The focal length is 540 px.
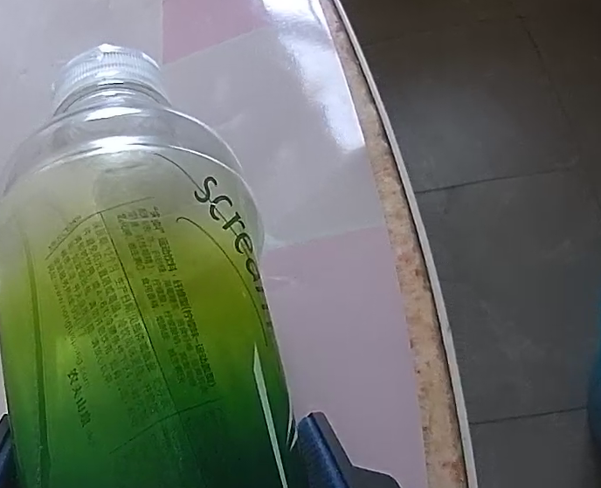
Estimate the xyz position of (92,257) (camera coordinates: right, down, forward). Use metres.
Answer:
(-0.037, 0.002, 0.090)

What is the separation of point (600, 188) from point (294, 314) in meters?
0.627

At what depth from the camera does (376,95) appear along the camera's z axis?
17.9cm

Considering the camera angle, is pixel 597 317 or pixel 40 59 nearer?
pixel 40 59

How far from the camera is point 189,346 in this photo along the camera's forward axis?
0.294 ft

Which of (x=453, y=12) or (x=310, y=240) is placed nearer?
(x=310, y=240)

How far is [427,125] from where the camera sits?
739mm

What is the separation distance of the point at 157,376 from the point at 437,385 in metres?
0.077

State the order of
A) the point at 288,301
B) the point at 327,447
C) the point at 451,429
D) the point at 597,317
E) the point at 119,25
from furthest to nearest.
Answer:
1. the point at 597,317
2. the point at 119,25
3. the point at 288,301
4. the point at 451,429
5. the point at 327,447

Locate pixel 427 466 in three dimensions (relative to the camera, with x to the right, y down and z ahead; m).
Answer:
(0.033, 0.053, 0.122)

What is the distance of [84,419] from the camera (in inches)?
3.09

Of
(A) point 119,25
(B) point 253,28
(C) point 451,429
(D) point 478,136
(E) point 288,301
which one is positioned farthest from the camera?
(D) point 478,136

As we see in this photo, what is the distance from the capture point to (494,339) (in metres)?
0.586

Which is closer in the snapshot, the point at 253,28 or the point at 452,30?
the point at 253,28

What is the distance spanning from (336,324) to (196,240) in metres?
0.058

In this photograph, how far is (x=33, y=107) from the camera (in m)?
0.242

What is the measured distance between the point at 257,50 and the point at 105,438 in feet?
0.558

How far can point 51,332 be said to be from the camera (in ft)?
0.277

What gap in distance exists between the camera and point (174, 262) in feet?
0.315

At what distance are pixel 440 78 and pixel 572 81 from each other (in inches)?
8.14

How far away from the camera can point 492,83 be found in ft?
2.423

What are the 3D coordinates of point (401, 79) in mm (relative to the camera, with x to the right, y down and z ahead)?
(162, -250, 788)

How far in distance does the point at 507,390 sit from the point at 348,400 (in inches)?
19.32
